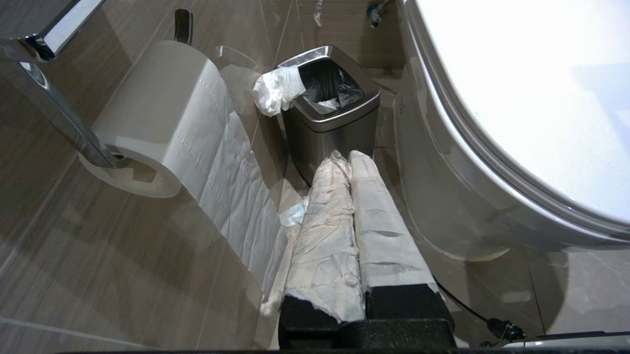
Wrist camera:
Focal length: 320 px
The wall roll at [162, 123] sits 20.8 cm from the camera.
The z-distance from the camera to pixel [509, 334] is 49.6 cm.
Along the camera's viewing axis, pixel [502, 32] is 46.7 cm out.
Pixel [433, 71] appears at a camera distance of 46.9 cm.
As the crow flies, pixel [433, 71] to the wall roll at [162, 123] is 39.9 cm.
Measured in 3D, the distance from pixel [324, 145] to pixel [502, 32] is 35.8 cm.
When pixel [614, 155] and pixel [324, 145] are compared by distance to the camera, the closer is pixel [614, 155].
